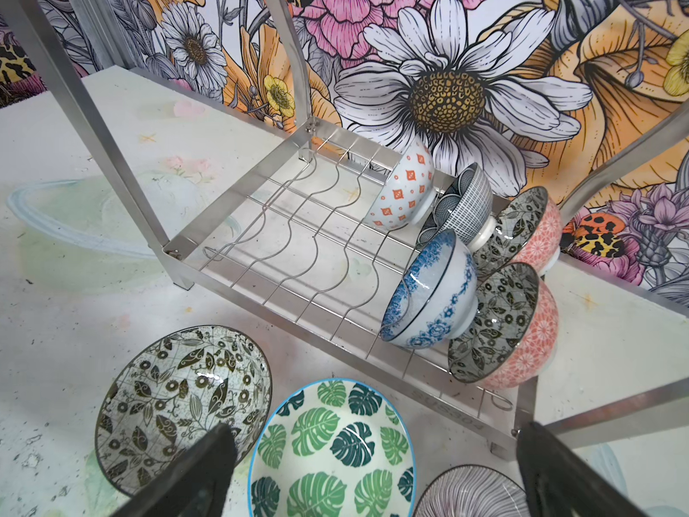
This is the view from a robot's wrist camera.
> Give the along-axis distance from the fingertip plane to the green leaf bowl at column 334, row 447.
10.6 centimeters
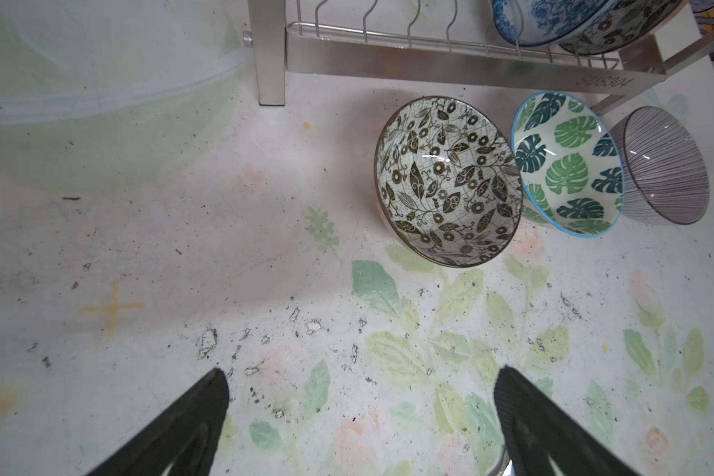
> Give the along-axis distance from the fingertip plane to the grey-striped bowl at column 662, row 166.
23.0 centimeters
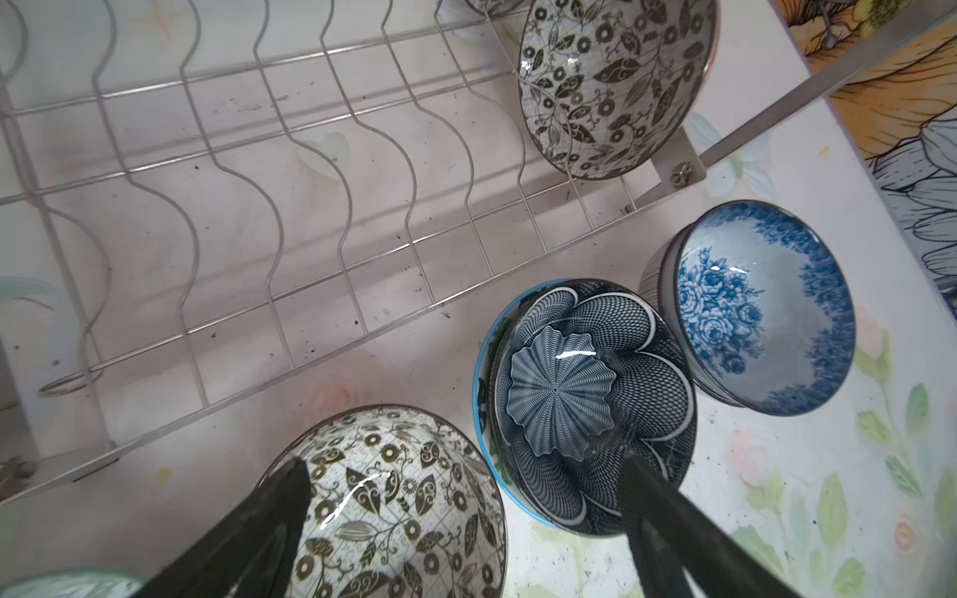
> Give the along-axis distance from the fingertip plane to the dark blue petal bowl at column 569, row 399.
9.7 centimeters
